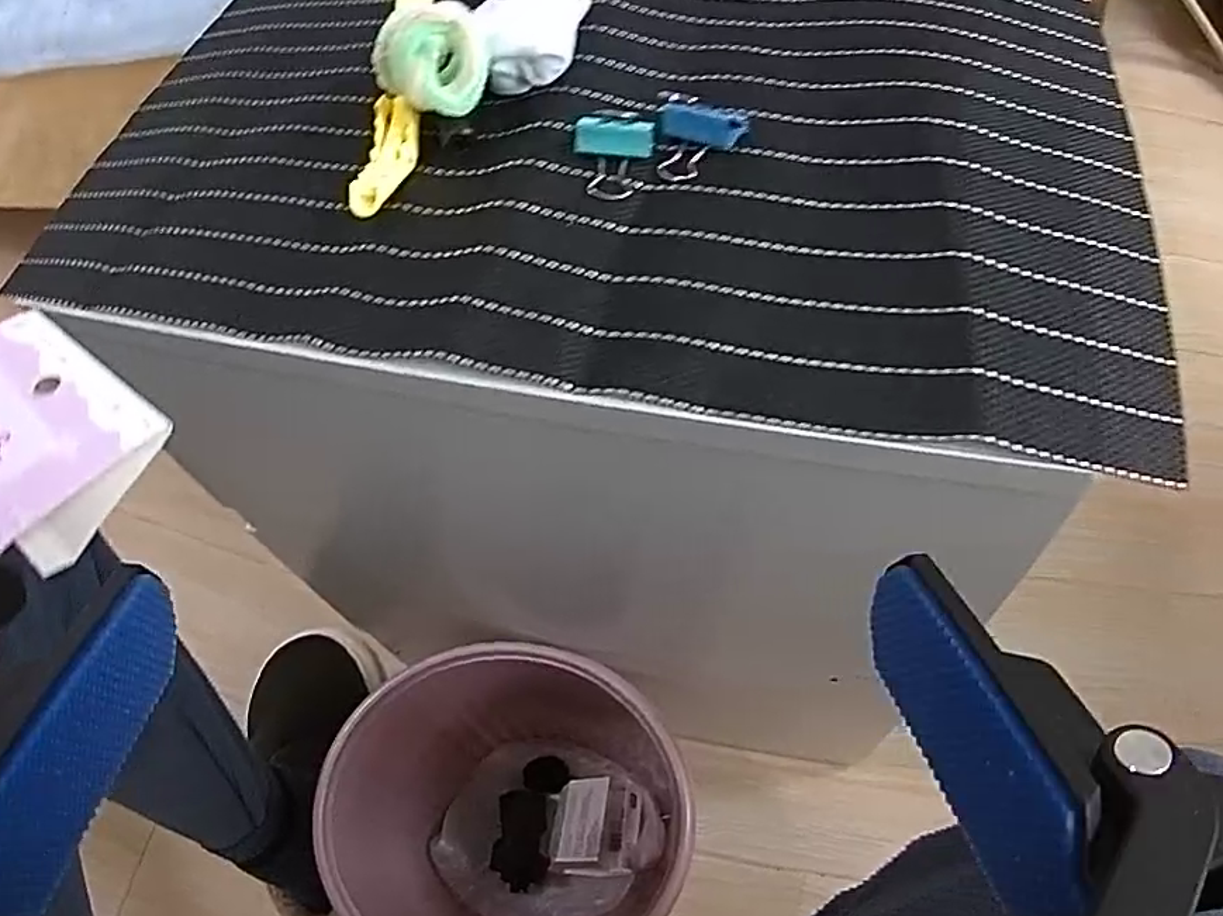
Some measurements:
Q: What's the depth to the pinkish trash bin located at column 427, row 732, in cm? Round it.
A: 52 centimetres
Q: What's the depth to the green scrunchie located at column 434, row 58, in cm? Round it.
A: 28 centimetres
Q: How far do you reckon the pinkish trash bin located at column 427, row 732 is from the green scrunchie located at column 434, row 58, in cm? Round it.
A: 42 centimetres
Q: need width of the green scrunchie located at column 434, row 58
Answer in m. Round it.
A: 0.04 metres
